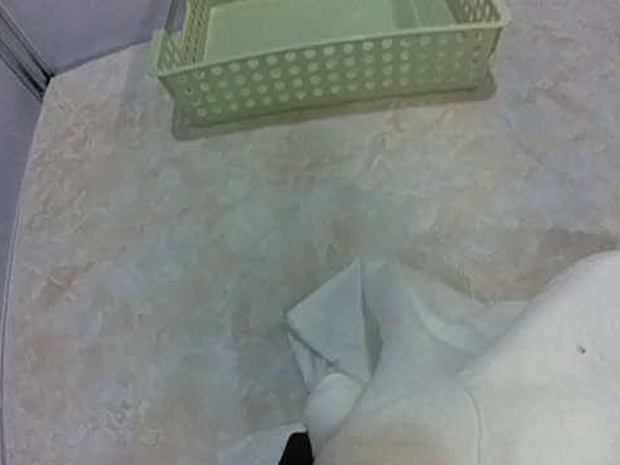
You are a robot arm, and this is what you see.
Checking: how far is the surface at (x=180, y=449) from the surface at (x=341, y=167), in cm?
24.8 centimetres
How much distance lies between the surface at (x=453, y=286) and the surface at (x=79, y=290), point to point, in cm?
30.3 centimetres
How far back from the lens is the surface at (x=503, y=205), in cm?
31.2 centimetres
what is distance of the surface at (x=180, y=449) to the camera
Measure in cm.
27.5 centimetres
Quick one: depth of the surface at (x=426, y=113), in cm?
35.7 centimetres
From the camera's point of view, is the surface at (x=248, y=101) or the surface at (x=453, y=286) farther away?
the surface at (x=248, y=101)
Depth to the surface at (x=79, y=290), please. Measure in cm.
33.9 centimetres
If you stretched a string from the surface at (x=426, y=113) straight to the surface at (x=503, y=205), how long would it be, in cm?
10.5 centimetres
